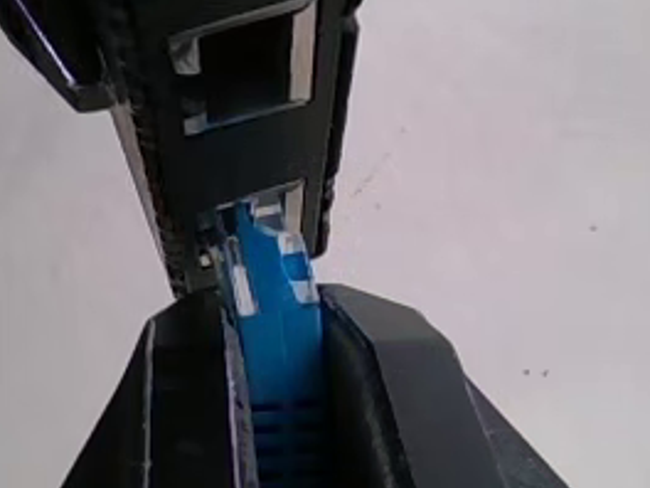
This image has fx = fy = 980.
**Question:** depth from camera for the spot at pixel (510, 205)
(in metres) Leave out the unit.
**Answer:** 0.232

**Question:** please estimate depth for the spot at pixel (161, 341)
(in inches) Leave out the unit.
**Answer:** 3.1

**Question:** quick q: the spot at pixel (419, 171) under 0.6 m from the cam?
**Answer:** Yep

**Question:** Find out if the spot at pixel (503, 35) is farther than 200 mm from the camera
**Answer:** Yep

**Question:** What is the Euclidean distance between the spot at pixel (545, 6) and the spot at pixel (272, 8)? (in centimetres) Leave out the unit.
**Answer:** 18.4

